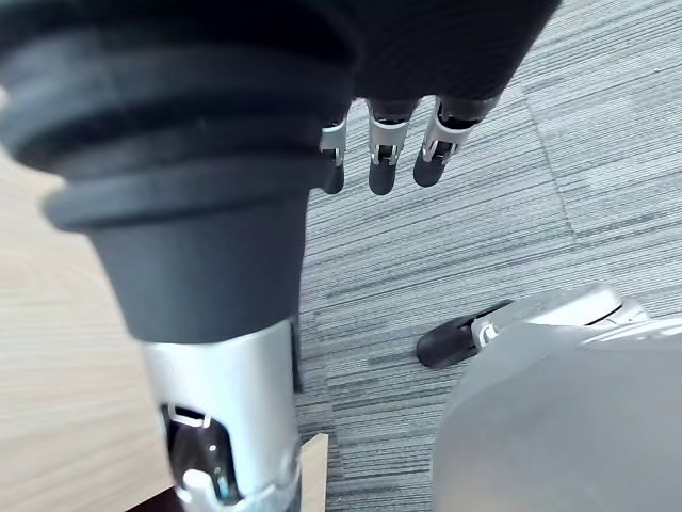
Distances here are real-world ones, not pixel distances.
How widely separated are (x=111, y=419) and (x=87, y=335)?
0.089 m

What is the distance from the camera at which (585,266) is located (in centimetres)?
51.2

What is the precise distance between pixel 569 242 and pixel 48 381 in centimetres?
70.1

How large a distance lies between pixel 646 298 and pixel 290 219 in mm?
640

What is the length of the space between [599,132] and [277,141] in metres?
0.700

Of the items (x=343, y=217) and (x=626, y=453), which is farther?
(x=343, y=217)

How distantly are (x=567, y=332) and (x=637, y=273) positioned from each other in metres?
0.490

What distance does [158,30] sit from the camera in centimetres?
4.1

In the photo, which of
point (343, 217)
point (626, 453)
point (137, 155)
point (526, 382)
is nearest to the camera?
point (137, 155)

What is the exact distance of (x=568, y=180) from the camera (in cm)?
54.1

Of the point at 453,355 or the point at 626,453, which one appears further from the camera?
the point at 453,355

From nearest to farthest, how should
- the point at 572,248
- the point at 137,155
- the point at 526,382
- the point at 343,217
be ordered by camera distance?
the point at 137,155 → the point at 526,382 → the point at 572,248 → the point at 343,217

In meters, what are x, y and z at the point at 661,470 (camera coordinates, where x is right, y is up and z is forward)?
(0.082, -0.050, 0.076)

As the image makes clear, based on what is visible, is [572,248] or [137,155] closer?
[137,155]

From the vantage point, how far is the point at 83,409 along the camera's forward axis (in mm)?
302

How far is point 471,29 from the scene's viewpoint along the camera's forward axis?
0.066 m

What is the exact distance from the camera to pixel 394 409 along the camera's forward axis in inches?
22.77

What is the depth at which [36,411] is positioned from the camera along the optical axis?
26.8 centimetres

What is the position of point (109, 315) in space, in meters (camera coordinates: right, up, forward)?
(-0.244, -0.051, 0.351)

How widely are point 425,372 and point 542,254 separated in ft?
0.927

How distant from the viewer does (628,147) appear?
518mm

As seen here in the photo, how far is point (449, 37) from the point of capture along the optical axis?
0.224 ft

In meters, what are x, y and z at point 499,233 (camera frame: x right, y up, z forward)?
(0.295, 0.063, 0.566)
